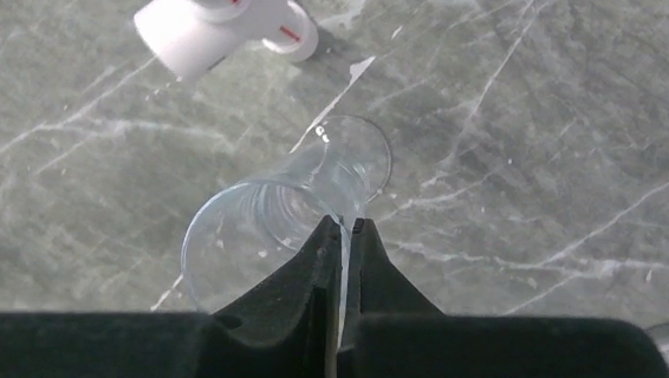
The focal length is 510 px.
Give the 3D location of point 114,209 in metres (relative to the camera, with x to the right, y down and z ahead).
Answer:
(-0.172, 0.016, 0.413)

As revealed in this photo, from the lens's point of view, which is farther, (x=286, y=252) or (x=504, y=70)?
(x=286, y=252)

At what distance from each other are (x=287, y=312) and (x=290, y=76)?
0.32 m

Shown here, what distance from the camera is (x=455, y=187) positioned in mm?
375

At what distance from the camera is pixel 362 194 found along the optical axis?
15.15 inches

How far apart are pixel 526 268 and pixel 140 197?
0.985ft

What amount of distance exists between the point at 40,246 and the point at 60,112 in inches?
4.28

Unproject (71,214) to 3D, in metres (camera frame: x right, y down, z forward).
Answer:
(-0.207, 0.020, 0.419)

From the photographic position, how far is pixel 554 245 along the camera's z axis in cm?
37.0

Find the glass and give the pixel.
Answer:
(252, 230)

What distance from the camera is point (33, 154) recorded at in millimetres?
417

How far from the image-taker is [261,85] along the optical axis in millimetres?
385

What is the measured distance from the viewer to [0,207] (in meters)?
0.43

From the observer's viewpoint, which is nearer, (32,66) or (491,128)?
(491,128)

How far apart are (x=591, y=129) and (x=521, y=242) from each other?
9.7 centimetres

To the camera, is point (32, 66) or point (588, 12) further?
point (32, 66)

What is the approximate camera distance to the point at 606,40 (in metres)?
0.35

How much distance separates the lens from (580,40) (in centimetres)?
35.0
